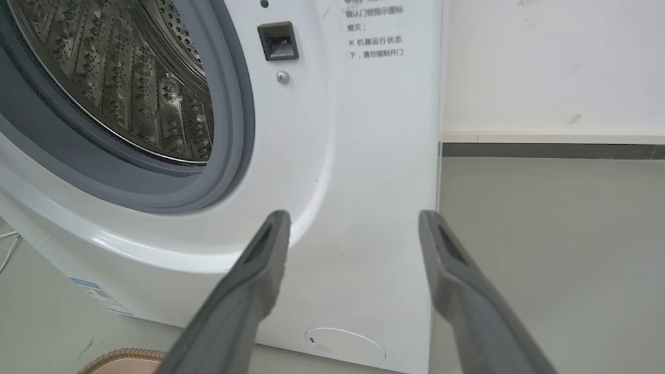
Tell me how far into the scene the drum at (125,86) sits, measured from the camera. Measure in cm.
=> 58.0 centimetres.
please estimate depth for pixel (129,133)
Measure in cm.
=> 46.7 centimetres.
